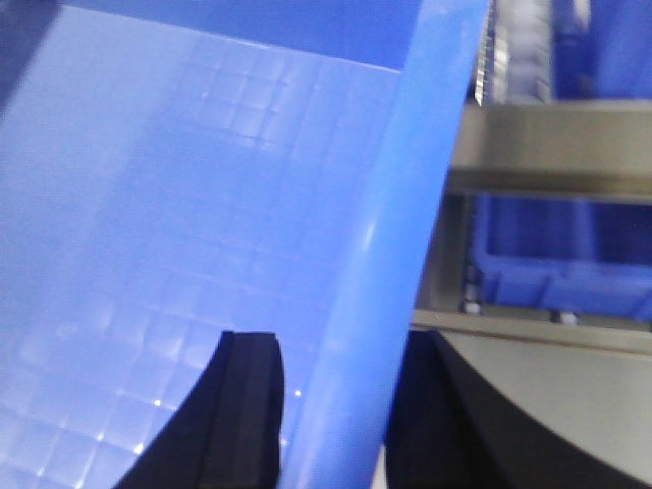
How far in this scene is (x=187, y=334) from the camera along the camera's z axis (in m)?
0.249

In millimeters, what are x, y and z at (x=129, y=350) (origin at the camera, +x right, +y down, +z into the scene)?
(-98, 62, 256)

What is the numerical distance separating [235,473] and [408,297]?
0.056m

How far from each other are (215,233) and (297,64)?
0.382 feet

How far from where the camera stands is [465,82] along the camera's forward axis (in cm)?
15.6

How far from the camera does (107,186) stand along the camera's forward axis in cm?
29.0

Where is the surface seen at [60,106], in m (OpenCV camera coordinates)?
(-0.166, -0.077, 0.320)

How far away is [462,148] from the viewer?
35.9 cm

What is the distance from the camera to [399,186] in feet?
0.402

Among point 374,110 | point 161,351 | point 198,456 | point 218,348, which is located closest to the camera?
point 198,456

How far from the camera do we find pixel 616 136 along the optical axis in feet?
1.109

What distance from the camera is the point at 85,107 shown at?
0.315 metres

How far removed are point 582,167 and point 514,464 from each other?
0.327 metres

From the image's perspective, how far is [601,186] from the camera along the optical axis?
1.149ft

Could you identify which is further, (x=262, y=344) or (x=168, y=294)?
(x=168, y=294)

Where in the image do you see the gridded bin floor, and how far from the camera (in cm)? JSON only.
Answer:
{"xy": [163, 203], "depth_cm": 27.7}

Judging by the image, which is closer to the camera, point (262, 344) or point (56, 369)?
point (262, 344)

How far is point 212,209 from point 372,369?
0.186 meters
